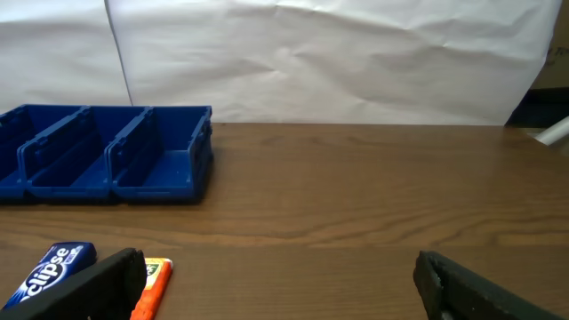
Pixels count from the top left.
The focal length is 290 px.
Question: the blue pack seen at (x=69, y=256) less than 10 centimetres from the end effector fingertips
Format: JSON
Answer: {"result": false}

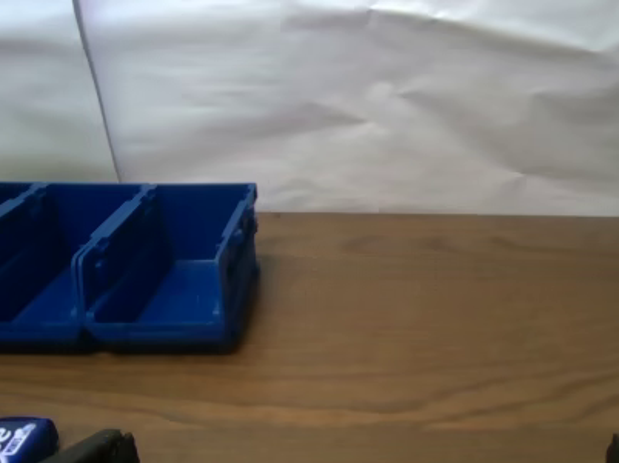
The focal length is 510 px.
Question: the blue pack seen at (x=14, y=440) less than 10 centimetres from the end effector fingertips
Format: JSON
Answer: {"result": false}

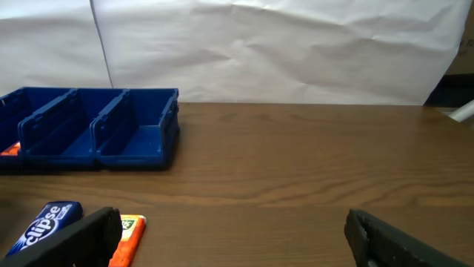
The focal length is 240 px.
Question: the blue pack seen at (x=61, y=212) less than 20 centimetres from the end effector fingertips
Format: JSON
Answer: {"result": false}

